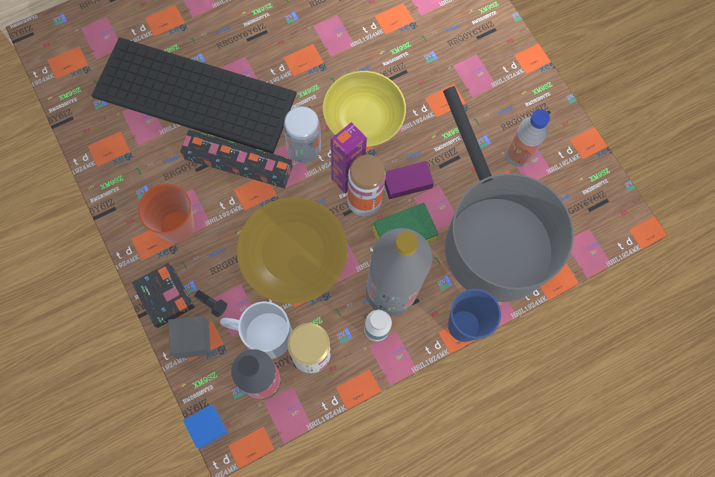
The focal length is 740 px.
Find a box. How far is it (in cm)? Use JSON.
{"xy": [237, 159], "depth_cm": 132.8}
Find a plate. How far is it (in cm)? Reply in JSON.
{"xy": [292, 250], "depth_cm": 131.7}
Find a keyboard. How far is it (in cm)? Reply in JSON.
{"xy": [194, 95], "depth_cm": 138.4}
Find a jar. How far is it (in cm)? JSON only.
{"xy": [302, 134], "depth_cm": 126.0}
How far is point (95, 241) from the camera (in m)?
2.292
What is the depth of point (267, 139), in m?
1.363
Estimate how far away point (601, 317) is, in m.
2.268
